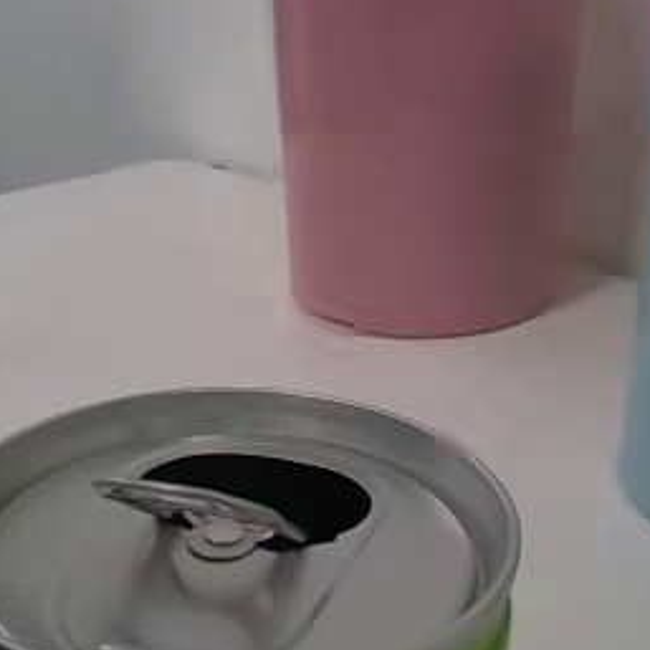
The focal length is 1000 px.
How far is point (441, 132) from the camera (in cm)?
46.9
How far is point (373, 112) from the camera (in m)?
0.472
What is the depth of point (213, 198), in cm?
81.4
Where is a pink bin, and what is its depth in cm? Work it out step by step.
Position in the image: (423, 79)
Endpoints: (279, 101), (575, 82)
Span in pixels = √((575 - 279)² + (101 - 82)²) = 297 px
True span ≈ 14.6 cm
Distance from the camera = focal length · true span / span in pixels = 1000 · 14.6 / 297 = 49.2 cm
